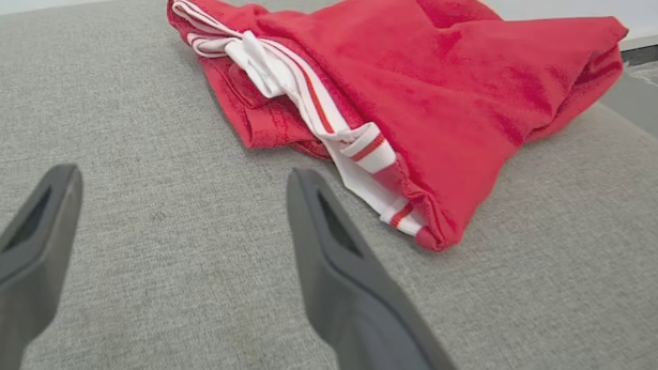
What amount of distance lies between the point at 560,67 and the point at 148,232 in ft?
0.69

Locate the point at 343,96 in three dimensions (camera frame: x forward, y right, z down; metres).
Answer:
(0.255, 0.007, -0.041)

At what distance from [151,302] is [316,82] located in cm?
12.5

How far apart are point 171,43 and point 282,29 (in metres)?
0.09

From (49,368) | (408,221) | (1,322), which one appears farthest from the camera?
(408,221)

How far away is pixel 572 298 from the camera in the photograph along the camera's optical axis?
0.23 m

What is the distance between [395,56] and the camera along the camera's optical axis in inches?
11.15

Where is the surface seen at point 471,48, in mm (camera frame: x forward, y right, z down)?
(301, 74, -73)

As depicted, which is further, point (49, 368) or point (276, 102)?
point (276, 102)

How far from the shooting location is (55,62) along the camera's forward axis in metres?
0.29

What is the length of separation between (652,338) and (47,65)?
309mm

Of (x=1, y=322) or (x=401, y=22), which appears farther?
(x=401, y=22)

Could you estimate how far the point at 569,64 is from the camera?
0.934ft

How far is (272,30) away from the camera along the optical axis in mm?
281

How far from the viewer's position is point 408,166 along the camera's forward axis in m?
0.23

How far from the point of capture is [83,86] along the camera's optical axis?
0.901 ft

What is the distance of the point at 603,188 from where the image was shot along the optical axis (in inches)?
10.79

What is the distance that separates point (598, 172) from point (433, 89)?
0.276 ft

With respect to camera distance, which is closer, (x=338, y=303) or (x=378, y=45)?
(x=338, y=303)

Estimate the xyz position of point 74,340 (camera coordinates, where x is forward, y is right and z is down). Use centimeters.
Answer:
(17.4, -8.5, 5.4)

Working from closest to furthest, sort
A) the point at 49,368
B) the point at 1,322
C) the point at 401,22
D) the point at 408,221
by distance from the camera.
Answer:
the point at 1,322
the point at 49,368
the point at 408,221
the point at 401,22

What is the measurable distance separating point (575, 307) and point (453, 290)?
0.04m

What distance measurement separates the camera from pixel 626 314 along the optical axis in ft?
0.73
